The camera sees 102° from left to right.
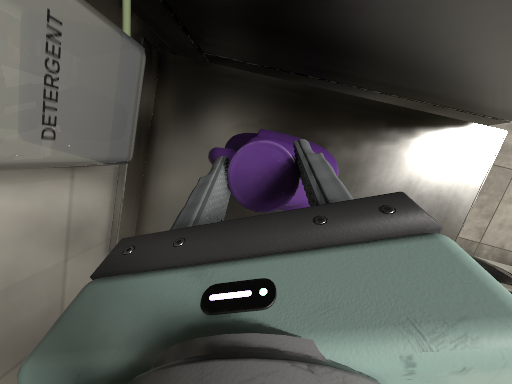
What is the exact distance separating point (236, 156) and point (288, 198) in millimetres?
51

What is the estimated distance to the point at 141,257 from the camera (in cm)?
7.3

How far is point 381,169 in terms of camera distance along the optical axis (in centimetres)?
41.4

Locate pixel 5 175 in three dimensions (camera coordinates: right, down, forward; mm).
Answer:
(-301, -20, 248)

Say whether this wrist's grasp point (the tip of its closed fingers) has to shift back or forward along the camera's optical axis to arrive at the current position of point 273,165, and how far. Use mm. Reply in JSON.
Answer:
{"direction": "back", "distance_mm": 28}

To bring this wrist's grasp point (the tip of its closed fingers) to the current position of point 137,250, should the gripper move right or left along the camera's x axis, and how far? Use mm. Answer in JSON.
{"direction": "left", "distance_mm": 50}

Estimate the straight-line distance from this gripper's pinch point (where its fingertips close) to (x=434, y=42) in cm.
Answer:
24.1

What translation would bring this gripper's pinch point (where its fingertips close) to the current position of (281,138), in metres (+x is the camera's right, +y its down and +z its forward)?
(0.023, -0.031, 0.044)

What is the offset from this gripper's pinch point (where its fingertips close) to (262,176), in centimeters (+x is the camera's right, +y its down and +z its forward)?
(-0.1, 1.6, -2.6)

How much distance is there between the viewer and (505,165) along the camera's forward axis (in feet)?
3.853

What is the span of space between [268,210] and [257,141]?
0.053m

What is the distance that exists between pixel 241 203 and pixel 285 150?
53 mm

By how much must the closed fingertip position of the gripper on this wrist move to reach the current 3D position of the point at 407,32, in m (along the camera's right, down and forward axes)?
(0.159, -0.146, 0.041)

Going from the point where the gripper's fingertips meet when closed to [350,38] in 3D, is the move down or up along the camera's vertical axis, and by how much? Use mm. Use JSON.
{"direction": "up", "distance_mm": 164}

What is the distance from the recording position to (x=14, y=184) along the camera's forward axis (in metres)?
0.259

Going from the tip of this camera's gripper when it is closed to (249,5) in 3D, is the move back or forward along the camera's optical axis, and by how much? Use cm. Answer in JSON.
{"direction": "forward", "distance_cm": 6.2}

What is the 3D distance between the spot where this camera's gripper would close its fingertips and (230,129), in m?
0.280

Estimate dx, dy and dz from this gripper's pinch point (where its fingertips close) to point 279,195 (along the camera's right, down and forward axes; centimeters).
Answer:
(1.2, 3.0, -2.5)

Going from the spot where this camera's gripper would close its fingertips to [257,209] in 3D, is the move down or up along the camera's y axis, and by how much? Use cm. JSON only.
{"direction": "down", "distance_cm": 4.2}

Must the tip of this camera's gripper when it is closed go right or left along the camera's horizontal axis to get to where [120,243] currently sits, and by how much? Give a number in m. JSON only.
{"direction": "left", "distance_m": 0.060}
